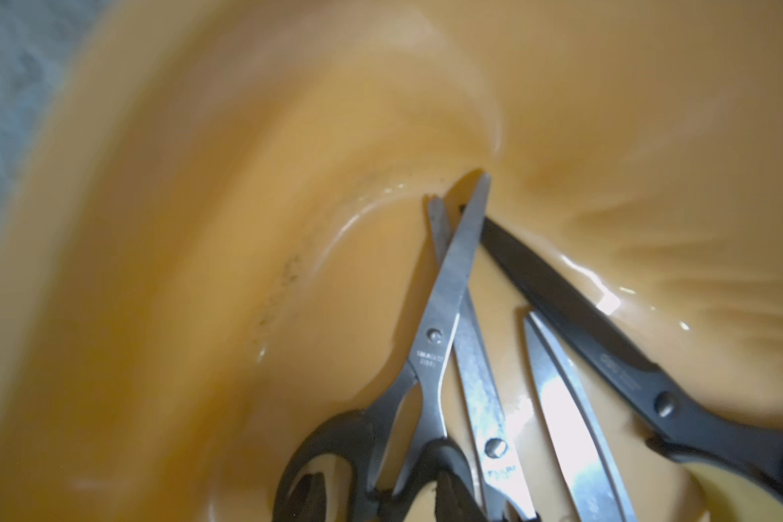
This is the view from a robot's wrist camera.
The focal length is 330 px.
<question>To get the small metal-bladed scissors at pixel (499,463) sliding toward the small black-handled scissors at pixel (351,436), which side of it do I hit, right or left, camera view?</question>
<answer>Right.</answer>
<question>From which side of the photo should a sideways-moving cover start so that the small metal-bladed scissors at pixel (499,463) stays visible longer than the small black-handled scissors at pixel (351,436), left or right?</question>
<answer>Left.</answer>
